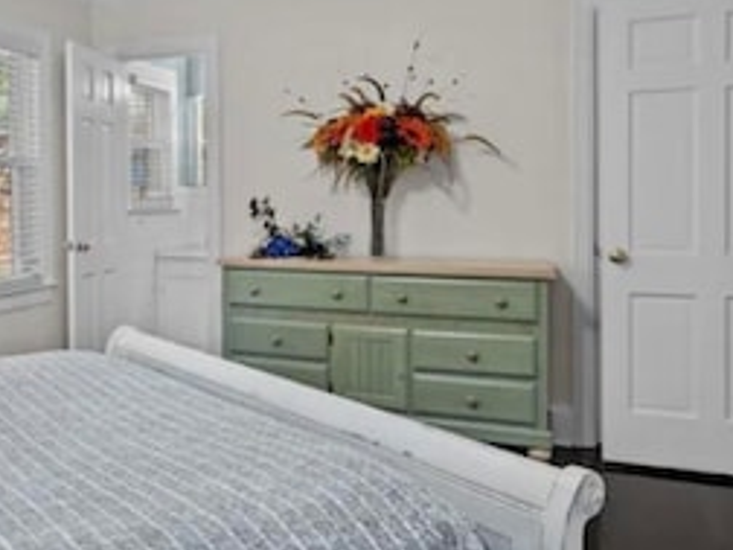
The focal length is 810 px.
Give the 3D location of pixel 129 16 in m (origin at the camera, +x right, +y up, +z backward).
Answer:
(-1.40, 1.53, -4.49)

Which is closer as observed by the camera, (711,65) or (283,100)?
(711,65)

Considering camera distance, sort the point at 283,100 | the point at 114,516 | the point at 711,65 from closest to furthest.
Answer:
1. the point at 114,516
2. the point at 711,65
3. the point at 283,100

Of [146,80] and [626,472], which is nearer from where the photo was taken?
[626,472]

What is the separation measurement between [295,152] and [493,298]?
1333 mm

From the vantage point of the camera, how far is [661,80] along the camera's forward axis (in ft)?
11.9

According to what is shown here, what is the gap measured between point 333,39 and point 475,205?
1.12 metres

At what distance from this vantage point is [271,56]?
431 cm

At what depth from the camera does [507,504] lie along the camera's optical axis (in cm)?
126

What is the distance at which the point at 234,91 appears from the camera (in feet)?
14.4

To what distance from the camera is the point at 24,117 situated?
153 inches

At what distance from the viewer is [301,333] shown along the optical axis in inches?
154

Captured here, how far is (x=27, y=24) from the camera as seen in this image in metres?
3.86

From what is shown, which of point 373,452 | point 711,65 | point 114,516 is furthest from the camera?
point 711,65

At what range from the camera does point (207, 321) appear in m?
4.52

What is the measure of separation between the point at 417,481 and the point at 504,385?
2432mm

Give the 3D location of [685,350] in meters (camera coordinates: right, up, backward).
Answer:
(1.25, -0.29, -3.70)

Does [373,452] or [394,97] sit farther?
[394,97]

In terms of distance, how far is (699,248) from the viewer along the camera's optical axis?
144 inches

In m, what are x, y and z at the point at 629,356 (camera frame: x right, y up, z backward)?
(1.05, -0.32, -3.75)

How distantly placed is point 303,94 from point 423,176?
2.52ft

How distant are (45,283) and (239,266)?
3.44 ft

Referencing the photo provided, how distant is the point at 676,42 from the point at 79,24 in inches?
120
